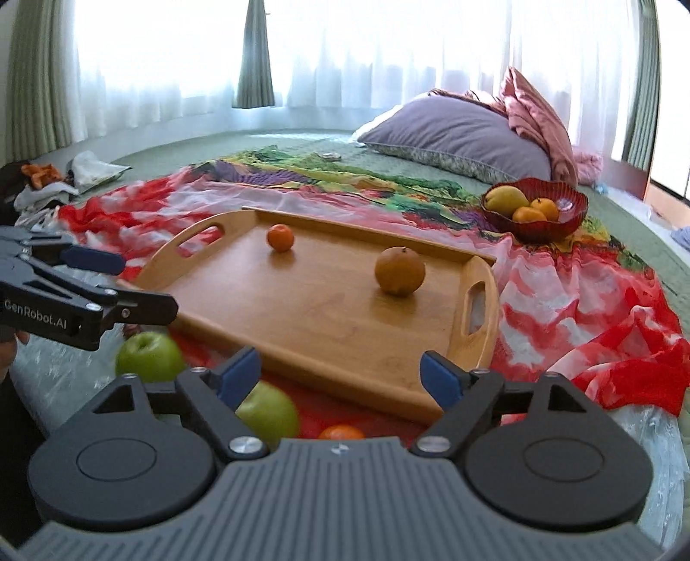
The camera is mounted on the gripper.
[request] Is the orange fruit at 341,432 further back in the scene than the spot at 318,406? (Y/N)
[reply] N.
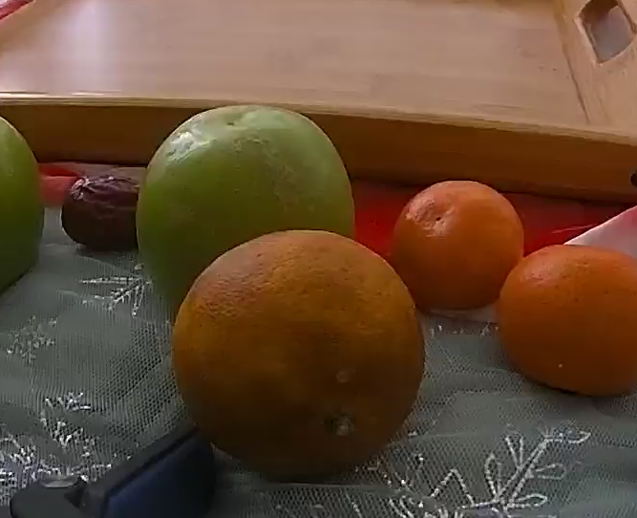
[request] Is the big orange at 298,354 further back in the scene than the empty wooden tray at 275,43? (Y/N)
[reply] N.
